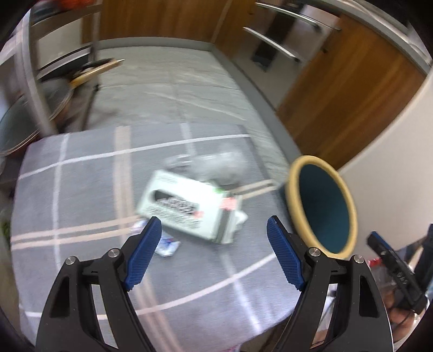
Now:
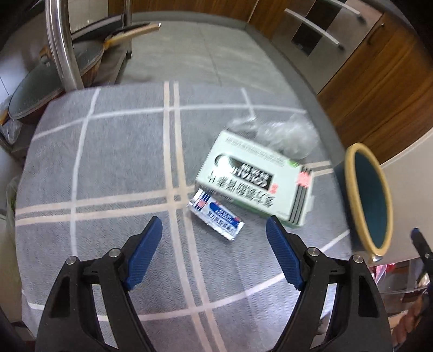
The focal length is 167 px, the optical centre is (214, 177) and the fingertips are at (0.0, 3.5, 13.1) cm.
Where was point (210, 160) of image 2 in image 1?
[145, 196]
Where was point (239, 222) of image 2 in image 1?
[176, 242]
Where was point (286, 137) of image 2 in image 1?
[215, 167]
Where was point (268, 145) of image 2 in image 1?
[198, 177]
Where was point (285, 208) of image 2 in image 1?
[210, 229]
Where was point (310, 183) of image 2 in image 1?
[236, 206]
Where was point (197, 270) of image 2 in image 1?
[147, 279]
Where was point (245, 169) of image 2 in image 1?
[174, 199]
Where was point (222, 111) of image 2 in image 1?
[163, 150]
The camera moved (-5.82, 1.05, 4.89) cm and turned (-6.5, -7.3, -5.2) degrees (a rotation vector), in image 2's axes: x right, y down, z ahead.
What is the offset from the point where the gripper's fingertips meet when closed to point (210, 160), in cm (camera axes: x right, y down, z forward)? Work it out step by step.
In image 1: (145, 196)
Lens distortion: too large to triangulate
Depth ≈ 17.3 cm
Right of the camera = (x - centre x) · depth / focal length = (210 - 214) · 17.3 / 167 = -0.4 cm
Down from the camera = (y - centre y) · depth / focal length = (160 - 177) · 17.3 / 167 = -1.8 cm
From the fingertips = (right, down, depth) - fingertips = (-0.4, -1.8, 17.3) - (0.0, 3.5, 13.1) = (-0.4, -5.3, 4.2) cm
Between the fingers? no
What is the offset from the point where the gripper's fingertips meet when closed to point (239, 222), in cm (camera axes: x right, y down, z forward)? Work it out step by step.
In image 1: (176, 242)
Lens distortion: too large to triangulate
Depth ≈ 16.5 cm
Right of the camera ≈ 2.6 cm
Down from the camera ≈ 4.6 cm
From the fingertips = (right, down, depth) - fingertips = (2.6, 4.6, 16.5) - (0.0, 3.5, 13.1) = (2.6, 1.1, 3.4) cm
Between the fingers? no
